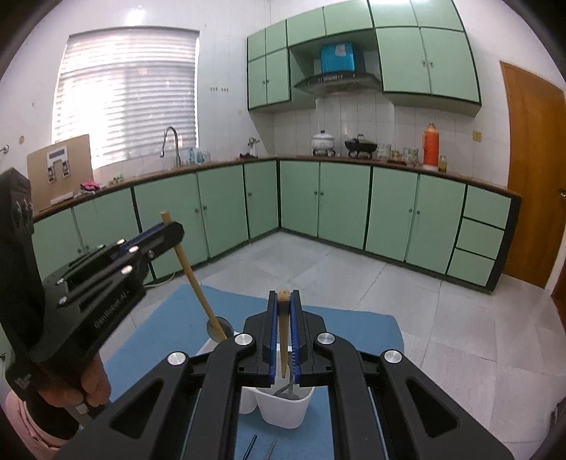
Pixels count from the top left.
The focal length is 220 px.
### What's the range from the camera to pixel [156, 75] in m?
The depth is 1.29 metres.

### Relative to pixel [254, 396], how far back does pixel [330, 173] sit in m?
1.49 metres more distance.

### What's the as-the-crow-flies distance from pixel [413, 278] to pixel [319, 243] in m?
Around 0.93 metres.

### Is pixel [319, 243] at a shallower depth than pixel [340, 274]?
No

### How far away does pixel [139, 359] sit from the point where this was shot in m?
0.33 metres or so.

